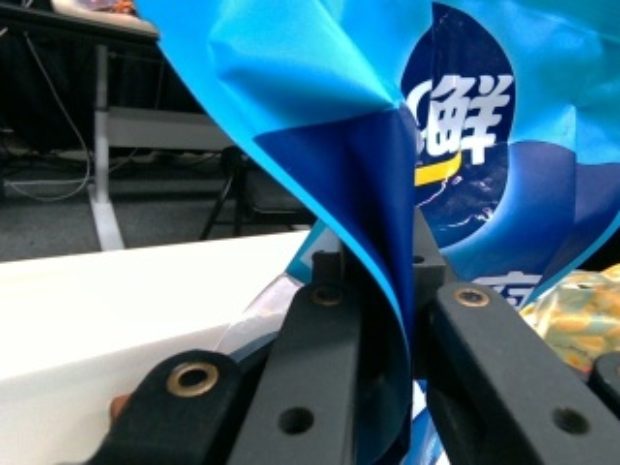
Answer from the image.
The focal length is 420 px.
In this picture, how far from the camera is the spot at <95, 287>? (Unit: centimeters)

Estimated at 40.6 centimeters.

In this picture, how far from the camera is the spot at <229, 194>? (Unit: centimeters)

Estimated at 124.7 centimeters.

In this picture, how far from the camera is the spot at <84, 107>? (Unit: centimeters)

Estimated at 163.5 centimeters.

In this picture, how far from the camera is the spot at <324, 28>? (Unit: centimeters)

Estimated at 6.7 centimeters.

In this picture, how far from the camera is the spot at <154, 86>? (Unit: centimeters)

Estimated at 167.4 centimeters.

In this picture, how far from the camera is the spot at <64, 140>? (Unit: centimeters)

Estimated at 176.4 centimeters.

